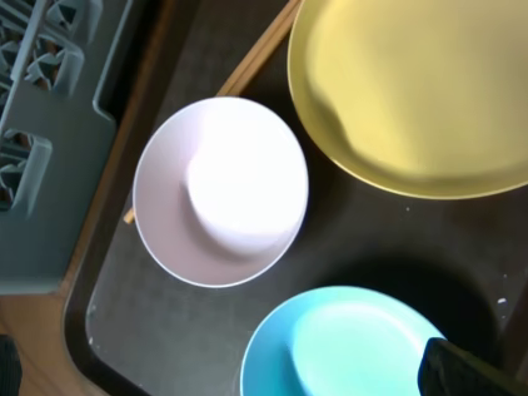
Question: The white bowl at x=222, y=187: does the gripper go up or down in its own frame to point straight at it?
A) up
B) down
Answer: B

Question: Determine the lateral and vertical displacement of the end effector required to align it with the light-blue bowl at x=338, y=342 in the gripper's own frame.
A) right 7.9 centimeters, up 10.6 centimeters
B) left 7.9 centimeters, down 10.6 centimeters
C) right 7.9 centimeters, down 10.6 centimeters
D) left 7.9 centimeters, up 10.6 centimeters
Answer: C

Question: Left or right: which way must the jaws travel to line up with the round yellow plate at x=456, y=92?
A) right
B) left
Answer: A

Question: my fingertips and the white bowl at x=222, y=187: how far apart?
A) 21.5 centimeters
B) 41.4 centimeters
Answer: A

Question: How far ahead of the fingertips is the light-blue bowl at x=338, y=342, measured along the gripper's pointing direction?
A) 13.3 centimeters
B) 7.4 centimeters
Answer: A

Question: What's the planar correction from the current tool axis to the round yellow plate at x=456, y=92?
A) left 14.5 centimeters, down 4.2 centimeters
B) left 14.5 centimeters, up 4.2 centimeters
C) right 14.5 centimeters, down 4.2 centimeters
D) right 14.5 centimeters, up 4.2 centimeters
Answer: D

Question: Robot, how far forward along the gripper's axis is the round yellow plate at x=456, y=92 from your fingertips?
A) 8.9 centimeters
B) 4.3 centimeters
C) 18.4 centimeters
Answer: C

